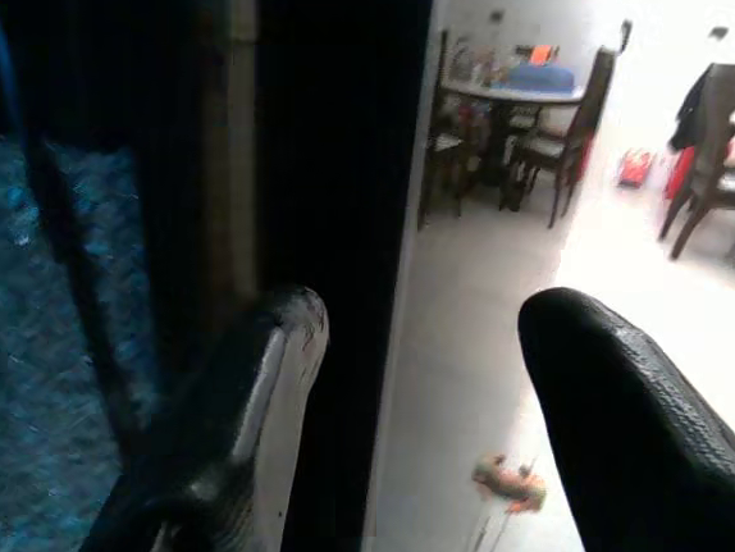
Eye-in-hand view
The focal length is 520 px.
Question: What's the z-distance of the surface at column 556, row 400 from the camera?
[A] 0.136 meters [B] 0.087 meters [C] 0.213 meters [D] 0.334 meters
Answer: [B] 0.087 meters

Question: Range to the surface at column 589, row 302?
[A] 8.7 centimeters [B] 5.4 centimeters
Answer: [A] 8.7 centimeters

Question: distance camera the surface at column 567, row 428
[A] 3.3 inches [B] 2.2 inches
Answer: [A] 3.3 inches

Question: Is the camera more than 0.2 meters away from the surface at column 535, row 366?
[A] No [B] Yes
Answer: [A] No

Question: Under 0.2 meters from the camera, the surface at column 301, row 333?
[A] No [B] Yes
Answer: [B] Yes

